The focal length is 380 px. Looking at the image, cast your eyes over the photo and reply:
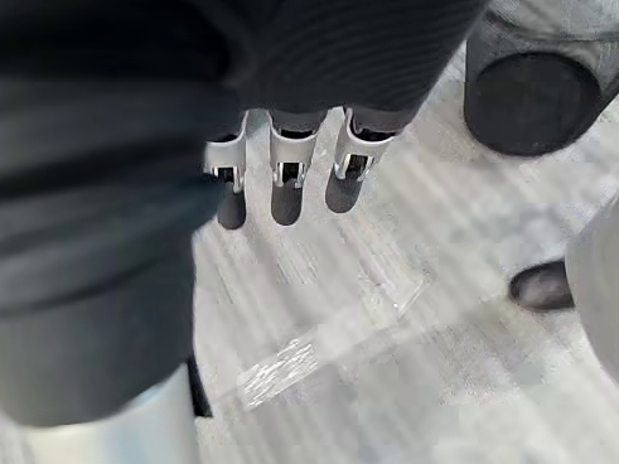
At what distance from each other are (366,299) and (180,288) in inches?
21.22

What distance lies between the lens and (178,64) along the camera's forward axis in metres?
0.049

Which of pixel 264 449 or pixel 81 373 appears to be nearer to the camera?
pixel 81 373

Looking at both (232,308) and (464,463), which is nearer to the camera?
(464,463)

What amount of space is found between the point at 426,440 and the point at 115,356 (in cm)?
55.5

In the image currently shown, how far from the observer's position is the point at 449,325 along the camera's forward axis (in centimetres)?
54.5

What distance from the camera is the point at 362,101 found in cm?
7.9

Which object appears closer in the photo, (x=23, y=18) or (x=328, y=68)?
(x=23, y=18)

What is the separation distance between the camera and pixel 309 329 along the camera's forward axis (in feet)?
1.939

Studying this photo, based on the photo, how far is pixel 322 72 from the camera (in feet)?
0.217

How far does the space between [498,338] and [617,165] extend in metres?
0.279

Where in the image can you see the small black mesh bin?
[561, 61]

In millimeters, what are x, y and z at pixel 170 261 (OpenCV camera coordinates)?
(-22, 5, 58)

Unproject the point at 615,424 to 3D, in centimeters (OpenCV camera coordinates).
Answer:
(34.9, 22.1, 47.0)

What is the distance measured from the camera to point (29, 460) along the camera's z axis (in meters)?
0.664

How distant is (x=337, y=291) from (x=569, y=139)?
38.1 centimetres

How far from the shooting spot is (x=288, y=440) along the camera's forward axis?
554 millimetres

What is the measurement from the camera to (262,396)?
0.581 meters
